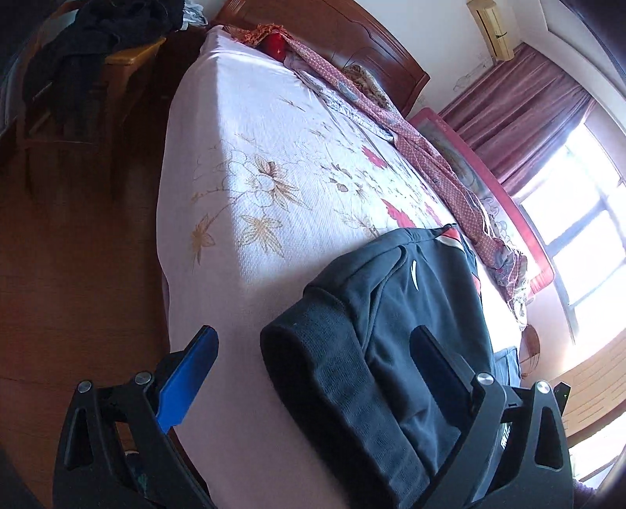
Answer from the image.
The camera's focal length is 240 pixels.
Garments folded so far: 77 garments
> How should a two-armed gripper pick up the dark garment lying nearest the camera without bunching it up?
Grip it gently at two separated edges and lift slowly so the soft fabric hangs flat.
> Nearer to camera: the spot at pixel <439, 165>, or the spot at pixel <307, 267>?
The spot at pixel <307, 267>
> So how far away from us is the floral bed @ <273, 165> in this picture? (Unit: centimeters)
23.1 centimeters
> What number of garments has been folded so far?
77 garments
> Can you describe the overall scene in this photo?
It is a bedroom seen at a tilt, with a bed under a light floral cover and a dark garment lying on it between two black gripper arms. A bright window with a mauve curtain is on the right, and a wooden chair with dark clothing on it stands at the upper left on a brown floor.
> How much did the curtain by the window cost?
The photo can't tell us its price.
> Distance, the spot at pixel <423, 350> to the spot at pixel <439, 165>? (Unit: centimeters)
116.8 centimeters
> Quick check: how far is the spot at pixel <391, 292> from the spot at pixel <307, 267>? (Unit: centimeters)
6.9 centimeters
